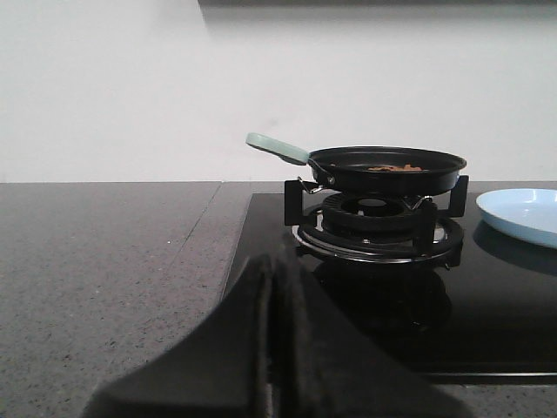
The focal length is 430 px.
distance camera point (14, 47)
In centimetres, please. Digits only. 69.6
Calculate the distance from point (14, 47) to point (239, 269). In centimetres, please. Digits only. 57.8
Estimate the distance between the camera and point (239, 269). In centimetres, please. Digits only. 40.2
Could you estimate how far point (446, 90) is from the camera (centimetres)? Digits only. 71.0
the depth at point (427, 36) (centimetres)? Digits only. 68.7
Can you tell how far point (41, 122) is from the camera (centimetres)? Digits only. 73.1
